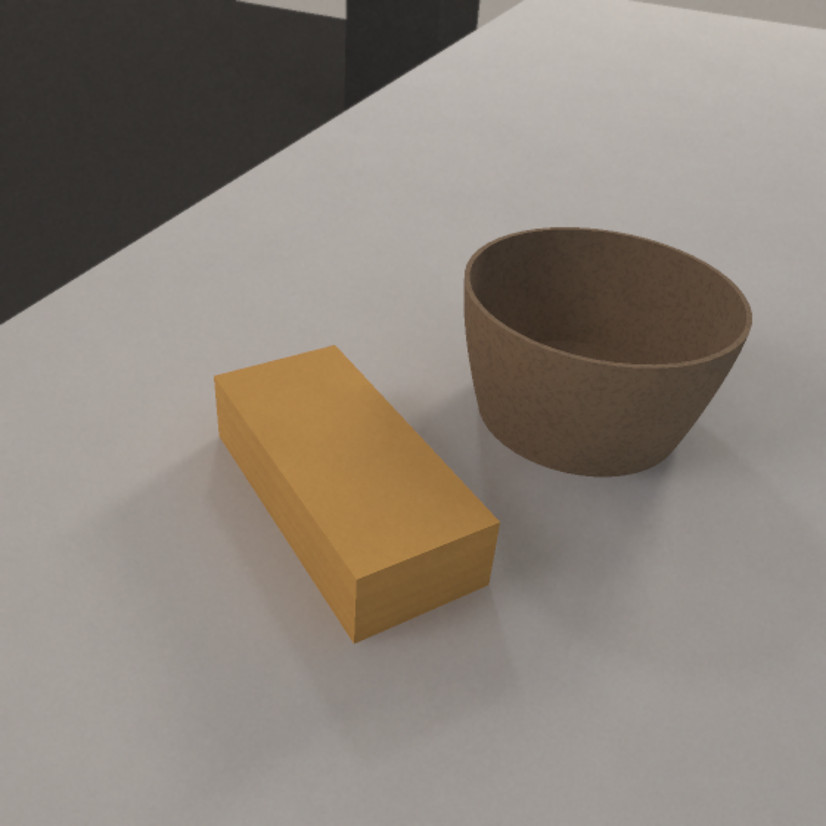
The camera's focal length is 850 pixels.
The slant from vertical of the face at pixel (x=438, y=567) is 0 deg.
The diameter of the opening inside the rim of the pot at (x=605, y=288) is 0.100m.
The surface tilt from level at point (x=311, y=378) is 0 deg.
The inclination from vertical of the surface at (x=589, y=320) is 14 deg.
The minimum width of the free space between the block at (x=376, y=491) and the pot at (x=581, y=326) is 0.038m.
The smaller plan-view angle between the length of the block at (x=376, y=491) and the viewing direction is 34 deg.
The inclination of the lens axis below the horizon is 37 deg.
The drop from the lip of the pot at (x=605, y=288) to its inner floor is 0.049m.
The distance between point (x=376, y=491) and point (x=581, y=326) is 0.154m.
